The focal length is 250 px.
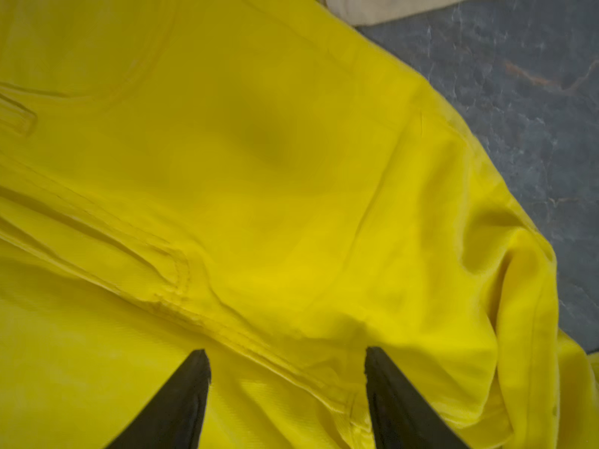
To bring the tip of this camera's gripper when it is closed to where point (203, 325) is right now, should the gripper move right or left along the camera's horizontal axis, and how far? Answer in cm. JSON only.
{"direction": "left", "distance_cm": 5.7}

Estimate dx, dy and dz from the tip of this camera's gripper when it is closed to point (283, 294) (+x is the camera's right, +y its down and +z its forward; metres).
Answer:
(-0.004, -0.003, 0.083)

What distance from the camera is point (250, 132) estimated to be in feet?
0.528

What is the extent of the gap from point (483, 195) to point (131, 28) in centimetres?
27.2

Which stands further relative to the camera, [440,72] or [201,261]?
[440,72]

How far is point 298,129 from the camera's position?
0.170 meters

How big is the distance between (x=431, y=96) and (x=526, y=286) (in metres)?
0.162

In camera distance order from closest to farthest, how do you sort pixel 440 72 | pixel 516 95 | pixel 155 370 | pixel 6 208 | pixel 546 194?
1. pixel 6 208
2. pixel 155 370
3. pixel 440 72
4. pixel 516 95
5. pixel 546 194

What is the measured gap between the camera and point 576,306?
11.35 inches

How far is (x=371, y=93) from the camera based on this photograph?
0.603ft

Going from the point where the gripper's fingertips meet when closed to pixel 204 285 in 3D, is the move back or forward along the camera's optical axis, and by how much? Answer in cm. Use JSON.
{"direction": "forward", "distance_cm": 6.6}

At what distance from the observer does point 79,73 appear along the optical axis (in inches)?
5.01

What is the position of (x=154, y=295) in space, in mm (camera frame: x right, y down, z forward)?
(-90, 41, 150)

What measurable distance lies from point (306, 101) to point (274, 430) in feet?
0.691

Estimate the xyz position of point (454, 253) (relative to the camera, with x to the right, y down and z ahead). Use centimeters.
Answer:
(12.2, 2.2, 21.2)

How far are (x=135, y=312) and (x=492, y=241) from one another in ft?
0.859

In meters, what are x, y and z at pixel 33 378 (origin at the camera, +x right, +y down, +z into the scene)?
(-0.156, 0.084, 0.136)

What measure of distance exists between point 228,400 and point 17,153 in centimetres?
18.2

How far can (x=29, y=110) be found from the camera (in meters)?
0.122

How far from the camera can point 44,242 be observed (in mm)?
129

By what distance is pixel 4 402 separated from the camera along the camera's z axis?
13.3 centimetres

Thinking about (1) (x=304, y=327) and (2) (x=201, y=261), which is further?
(1) (x=304, y=327)

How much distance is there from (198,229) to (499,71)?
266 mm

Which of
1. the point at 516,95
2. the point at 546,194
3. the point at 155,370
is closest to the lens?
the point at 155,370

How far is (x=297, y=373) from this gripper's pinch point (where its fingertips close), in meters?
0.096

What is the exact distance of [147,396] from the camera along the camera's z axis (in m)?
0.157

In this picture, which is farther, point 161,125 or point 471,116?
point 471,116
